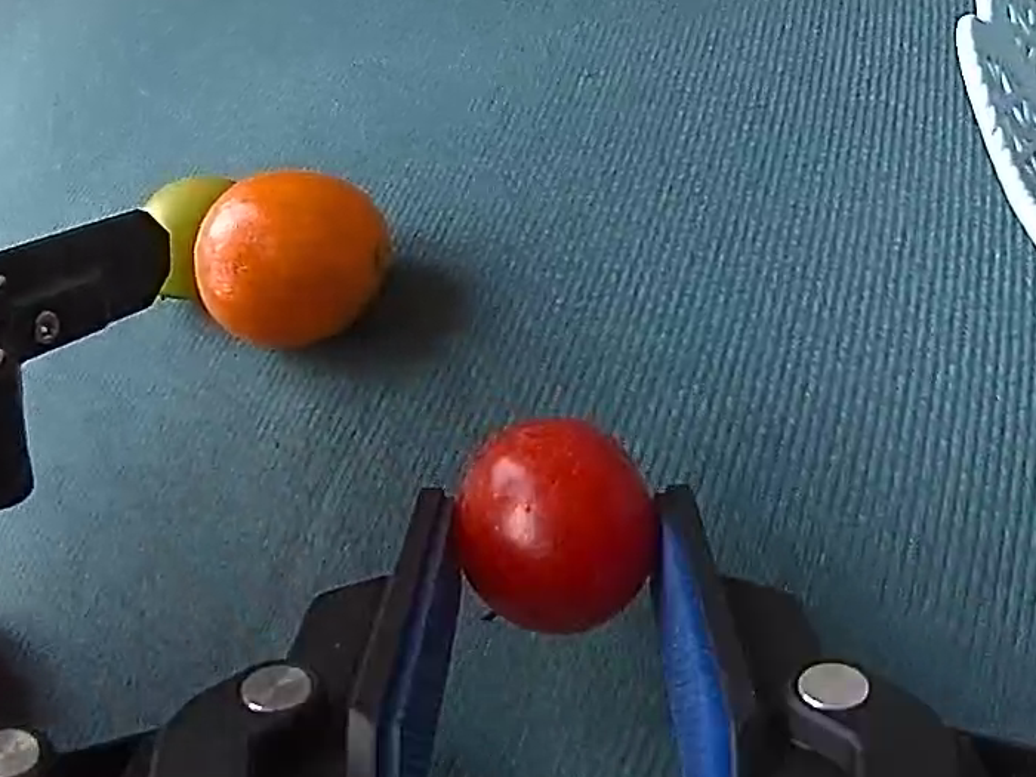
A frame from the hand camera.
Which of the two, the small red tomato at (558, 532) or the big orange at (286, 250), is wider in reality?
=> big orange
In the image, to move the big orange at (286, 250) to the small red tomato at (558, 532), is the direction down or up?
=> down
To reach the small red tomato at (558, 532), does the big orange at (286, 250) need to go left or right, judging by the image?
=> right
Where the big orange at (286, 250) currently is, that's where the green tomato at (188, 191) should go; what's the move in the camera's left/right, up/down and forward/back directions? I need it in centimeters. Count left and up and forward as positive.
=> -3.2, -1.5, -2.6
